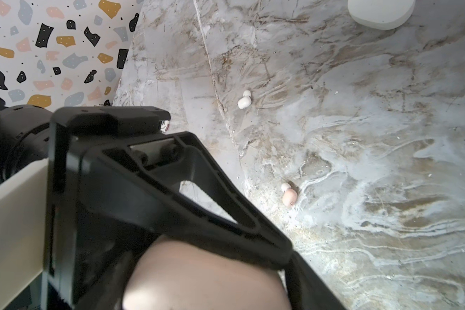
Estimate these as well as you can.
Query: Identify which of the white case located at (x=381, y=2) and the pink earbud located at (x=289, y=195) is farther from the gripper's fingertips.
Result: white case
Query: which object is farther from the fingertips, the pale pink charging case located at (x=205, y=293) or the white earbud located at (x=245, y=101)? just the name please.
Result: white earbud
